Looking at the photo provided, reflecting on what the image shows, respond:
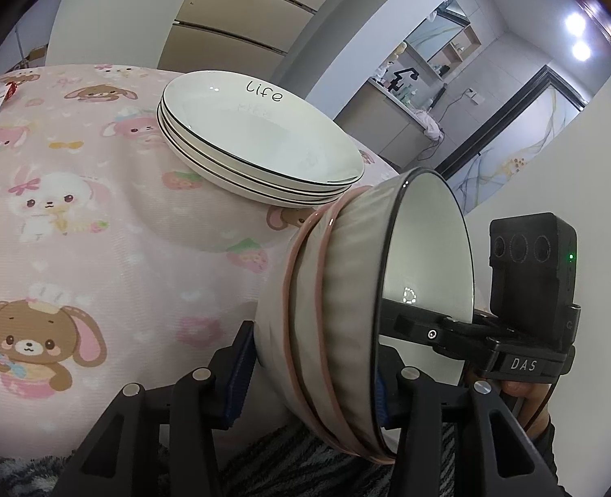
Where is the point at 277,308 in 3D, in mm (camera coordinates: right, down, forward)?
(-10, 22, 88)

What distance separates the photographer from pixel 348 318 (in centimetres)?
6.8

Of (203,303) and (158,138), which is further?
(158,138)

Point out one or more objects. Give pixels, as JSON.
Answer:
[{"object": "pink cartoon-print tablecloth", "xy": [82, 231]}]

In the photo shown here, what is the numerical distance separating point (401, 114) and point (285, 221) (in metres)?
1.579

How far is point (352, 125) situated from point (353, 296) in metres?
1.574

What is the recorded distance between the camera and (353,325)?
0.066m

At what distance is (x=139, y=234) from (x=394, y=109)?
1621 millimetres

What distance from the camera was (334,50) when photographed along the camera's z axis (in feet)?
3.270

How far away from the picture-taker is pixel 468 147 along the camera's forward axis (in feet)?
5.111

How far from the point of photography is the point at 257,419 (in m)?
0.108

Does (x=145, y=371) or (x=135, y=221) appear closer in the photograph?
(x=145, y=371)

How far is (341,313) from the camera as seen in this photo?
0.229 ft

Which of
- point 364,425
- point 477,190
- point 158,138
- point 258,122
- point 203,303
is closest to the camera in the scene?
point 364,425

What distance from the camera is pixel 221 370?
7.9 cm

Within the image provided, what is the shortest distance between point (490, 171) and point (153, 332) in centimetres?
212.7

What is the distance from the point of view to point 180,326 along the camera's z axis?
0.380ft

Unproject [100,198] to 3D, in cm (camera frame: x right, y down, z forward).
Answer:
(-13.7, -3.6, 12.3)
